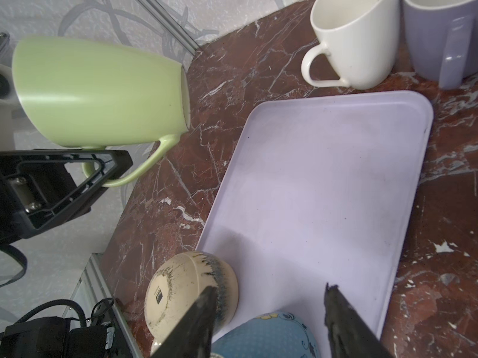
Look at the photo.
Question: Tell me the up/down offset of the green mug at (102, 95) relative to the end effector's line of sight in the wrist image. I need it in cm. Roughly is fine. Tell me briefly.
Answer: 7cm up in the tool frame.

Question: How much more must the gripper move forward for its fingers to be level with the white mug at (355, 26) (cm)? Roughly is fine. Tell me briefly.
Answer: 16cm more.

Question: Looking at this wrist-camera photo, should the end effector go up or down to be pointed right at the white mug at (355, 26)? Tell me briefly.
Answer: Up from the camera's view.

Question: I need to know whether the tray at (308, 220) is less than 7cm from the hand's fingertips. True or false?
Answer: false

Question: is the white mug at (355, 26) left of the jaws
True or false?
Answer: false

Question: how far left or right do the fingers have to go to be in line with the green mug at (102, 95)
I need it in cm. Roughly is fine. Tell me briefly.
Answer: 12cm to the left, roughly.

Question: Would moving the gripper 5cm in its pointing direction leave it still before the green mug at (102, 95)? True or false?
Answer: true

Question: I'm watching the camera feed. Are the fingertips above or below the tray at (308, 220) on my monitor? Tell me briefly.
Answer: The fingertips appear below the tray at (308, 220) in the frame.

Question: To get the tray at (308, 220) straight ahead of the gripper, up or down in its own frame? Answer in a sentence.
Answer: It's down in the gripper's frame.

